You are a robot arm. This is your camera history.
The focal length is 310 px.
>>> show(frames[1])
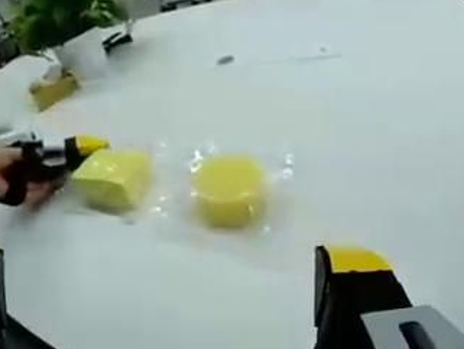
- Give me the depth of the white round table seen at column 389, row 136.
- 0.357 m
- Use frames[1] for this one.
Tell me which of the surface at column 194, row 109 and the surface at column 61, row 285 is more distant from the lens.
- the surface at column 194, row 109
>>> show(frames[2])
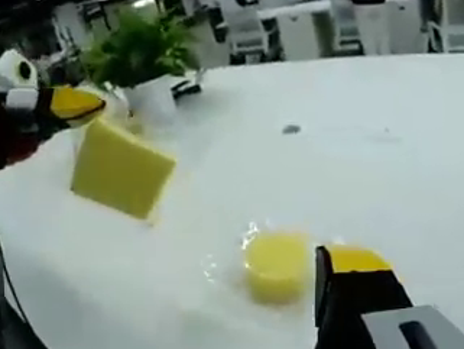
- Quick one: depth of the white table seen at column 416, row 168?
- 0.449 m
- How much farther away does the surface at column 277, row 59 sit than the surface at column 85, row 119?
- 3.056 m
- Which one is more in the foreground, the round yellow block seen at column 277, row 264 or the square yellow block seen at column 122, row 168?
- the square yellow block
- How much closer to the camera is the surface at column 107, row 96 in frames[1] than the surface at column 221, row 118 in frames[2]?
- 0.167 m
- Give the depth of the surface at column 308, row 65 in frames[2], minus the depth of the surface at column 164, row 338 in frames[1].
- 0.830 m
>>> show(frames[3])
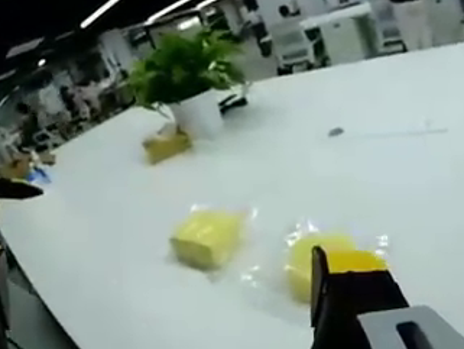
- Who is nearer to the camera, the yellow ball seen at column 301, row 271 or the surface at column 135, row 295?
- the yellow ball seen at column 301, row 271
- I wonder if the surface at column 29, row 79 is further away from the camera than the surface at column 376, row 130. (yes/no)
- yes
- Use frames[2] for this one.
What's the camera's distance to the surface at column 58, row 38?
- 4.284 m
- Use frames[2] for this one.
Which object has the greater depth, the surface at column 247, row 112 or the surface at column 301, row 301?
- the surface at column 247, row 112
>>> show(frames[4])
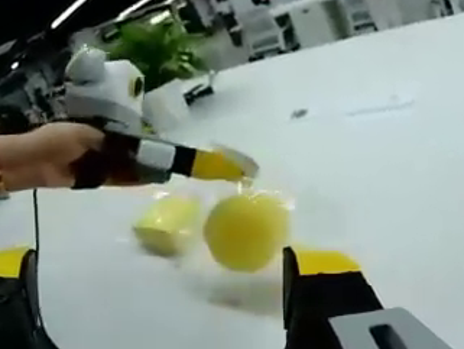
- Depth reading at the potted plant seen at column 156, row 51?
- 0.797 m
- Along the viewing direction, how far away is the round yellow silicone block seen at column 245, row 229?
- 0.283 m
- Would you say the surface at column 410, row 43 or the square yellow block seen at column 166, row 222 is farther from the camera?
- the surface at column 410, row 43
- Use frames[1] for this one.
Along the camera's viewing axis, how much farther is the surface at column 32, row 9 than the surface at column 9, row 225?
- 0.211 m
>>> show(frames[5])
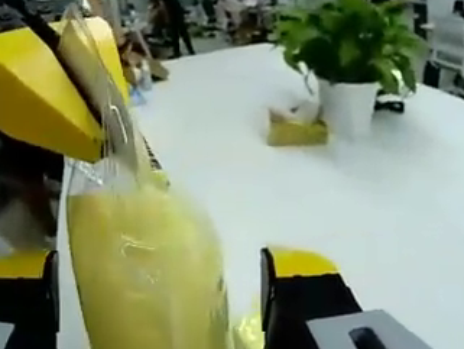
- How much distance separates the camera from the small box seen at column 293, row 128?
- 0.647 m
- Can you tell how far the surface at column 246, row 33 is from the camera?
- 4.869 m
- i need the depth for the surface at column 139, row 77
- 1.109 m
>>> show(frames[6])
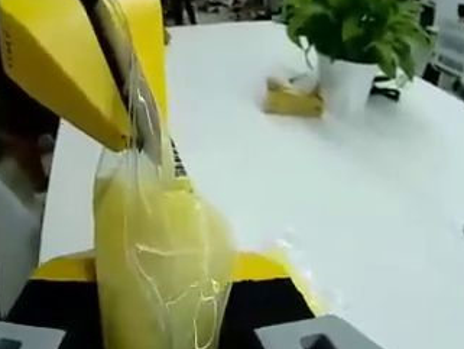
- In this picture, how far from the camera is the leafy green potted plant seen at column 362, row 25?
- 0.542 m
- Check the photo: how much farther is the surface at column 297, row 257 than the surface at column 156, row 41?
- 0.295 m
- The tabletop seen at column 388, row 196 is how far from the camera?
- 0.459 m
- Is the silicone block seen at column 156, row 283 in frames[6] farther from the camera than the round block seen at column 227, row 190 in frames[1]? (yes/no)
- no
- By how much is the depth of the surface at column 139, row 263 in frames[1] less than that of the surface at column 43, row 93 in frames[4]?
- 4.156 m
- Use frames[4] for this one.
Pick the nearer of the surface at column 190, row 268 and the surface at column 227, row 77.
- the surface at column 190, row 268
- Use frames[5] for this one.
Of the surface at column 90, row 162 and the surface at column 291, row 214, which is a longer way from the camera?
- the surface at column 291, row 214
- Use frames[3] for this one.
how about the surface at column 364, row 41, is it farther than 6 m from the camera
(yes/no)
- no
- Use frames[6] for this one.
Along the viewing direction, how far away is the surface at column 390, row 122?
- 0.671 m
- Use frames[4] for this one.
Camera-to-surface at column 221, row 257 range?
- 0.297 m
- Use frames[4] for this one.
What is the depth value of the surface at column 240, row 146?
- 0.628 m
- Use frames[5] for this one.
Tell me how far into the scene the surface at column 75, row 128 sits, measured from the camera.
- 0.061 m
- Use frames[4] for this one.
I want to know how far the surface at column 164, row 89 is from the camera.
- 0.845 m
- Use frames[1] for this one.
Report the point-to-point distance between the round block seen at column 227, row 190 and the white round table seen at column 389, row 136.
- 0.222 m
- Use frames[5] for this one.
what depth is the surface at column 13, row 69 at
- 0.056 m
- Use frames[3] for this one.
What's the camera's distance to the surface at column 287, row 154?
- 0.644 m
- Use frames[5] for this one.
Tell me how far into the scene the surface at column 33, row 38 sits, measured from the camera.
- 0.064 m
